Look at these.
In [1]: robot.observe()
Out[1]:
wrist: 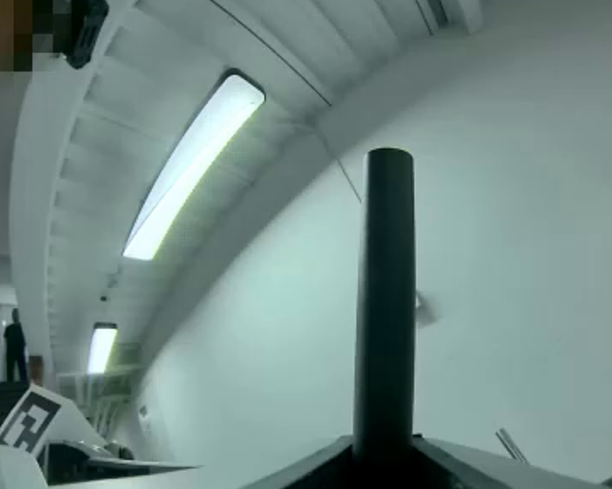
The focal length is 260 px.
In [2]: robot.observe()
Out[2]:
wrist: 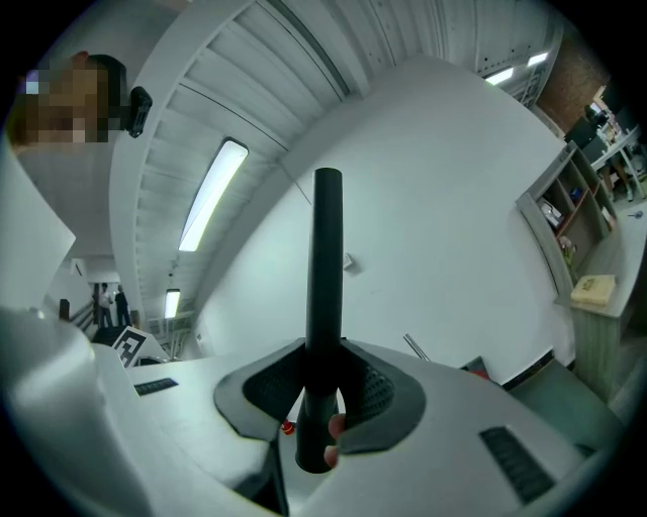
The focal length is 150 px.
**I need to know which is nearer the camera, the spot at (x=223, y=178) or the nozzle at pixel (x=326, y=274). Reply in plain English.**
The nozzle at pixel (x=326, y=274) sits closer.

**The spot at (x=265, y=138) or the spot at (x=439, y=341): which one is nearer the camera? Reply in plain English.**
Closer: the spot at (x=439, y=341)

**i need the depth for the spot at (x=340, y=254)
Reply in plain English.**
Somewhere near 94 millimetres.

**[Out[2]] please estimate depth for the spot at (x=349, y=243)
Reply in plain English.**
The spot at (x=349, y=243) sits about 1012 millimetres away.

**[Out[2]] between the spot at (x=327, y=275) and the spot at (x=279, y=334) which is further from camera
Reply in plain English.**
The more distant is the spot at (x=279, y=334).

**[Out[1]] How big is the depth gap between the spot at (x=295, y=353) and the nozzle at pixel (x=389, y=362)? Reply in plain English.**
I'd say 1187 millimetres.

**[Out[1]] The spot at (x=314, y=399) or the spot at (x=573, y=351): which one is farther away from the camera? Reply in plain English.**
The spot at (x=314, y=399), it's more distant.

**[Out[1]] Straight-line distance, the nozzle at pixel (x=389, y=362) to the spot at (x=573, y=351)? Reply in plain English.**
Straight line: 943 millimetres.

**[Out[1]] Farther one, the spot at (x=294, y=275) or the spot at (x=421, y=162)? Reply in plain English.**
The spot at (x=294, y=275) sits farther back.

